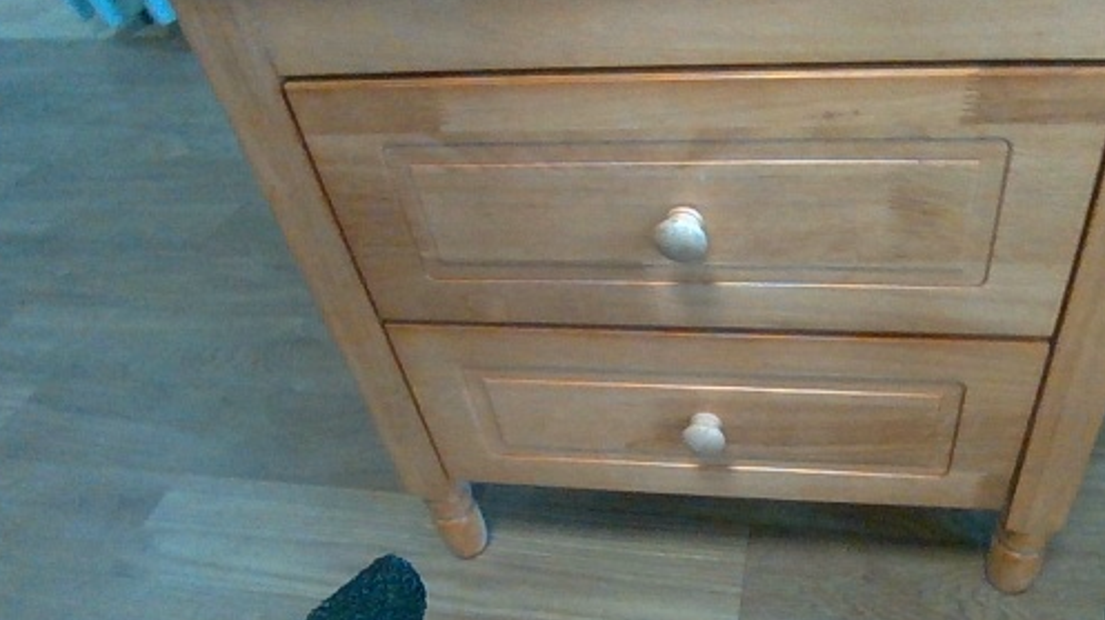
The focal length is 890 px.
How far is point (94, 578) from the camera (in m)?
0.741
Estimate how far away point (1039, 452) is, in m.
0.521
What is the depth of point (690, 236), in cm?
41.8
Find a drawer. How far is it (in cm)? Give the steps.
Position in the image: (863, 421)
Opposite edges: (418, 400), (1027, 425)
Span in pixels = sqrt((1027 - 418)^2 + (425 - 400)^2) = 610 px
Actual span ≈ 37.2 cm
Distance = focal length * actual span / span in pixels = 890 * 37.2 / 610 = 54.3 cm
